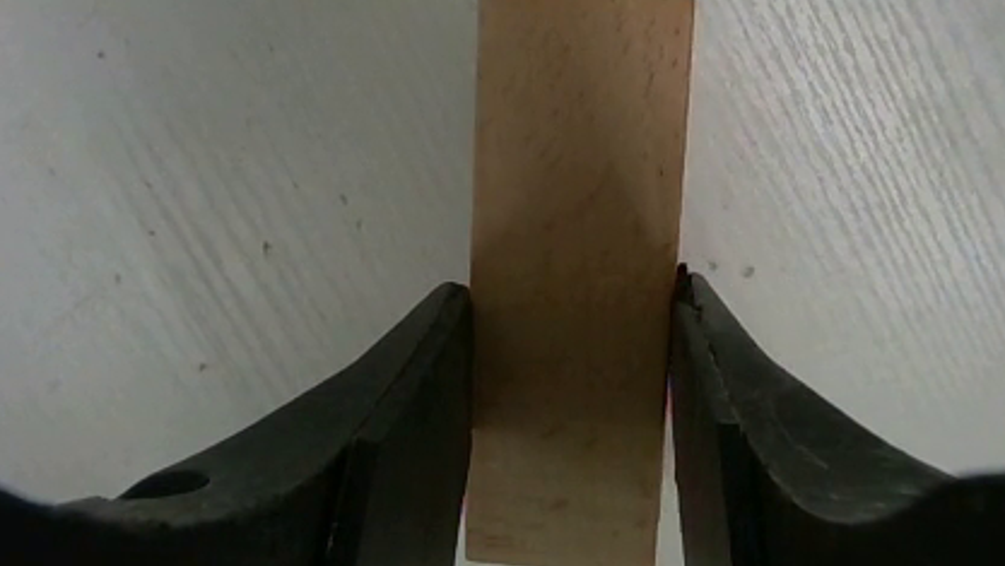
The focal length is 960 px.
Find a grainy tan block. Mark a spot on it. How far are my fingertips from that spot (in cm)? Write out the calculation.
Where the fingertips would meet: pixel (573, 296), depth ≈ 14.9 cm
Grainy tan block: pixel (584, 68), depth ≈ 13.5 cm
Ahead = object depth − fingertip depth = 13.5 − 14.9 = -1.4 cm
Right of the fingertips ≈ 0.2 cm
Down from the fingertips ≈ -3.4 cm
Total distance = √(ahead² + right² + down²) = √((-1.4)² + 0.2² + (-3.4)²) = 3.7 cm
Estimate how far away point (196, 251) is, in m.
0.177
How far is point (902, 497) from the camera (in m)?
0.066
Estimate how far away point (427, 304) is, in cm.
13.2
